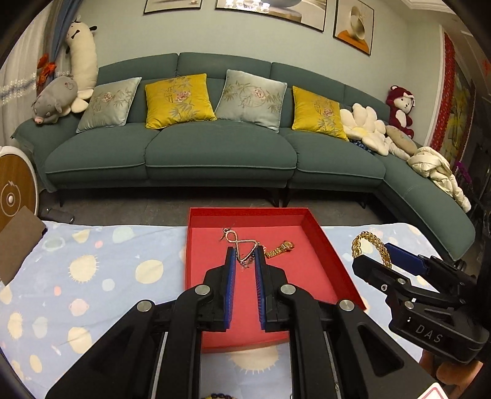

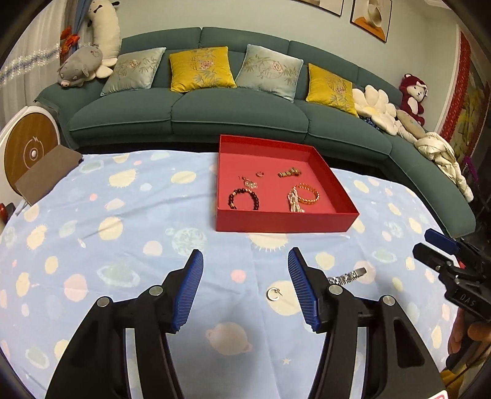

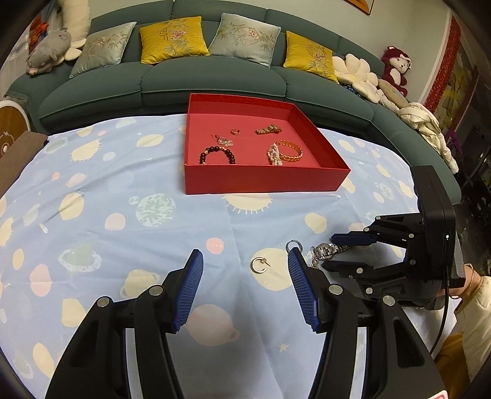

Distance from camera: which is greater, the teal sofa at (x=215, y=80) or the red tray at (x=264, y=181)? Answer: the teal sofa
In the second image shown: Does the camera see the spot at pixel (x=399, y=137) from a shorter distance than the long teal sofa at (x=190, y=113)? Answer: no
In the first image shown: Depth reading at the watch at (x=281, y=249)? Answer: approximately 342 mm
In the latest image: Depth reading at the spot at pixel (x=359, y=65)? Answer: approximately 1088 mm
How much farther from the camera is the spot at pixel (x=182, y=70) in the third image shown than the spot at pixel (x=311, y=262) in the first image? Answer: 355 mm
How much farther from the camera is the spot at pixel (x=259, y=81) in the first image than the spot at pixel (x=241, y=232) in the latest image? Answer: 833 mm
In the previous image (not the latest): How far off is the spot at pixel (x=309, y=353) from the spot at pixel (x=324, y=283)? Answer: approximately 168 mm
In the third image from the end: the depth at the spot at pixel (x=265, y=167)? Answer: approximately 847 mm
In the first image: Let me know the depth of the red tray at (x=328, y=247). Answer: approximately 314 mm
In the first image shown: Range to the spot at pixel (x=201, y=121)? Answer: approximately 1023 mm
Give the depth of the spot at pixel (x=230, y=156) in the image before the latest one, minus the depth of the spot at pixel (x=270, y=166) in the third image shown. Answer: 219 mm
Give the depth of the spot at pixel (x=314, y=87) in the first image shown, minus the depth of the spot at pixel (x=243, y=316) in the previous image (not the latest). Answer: 1056 mm
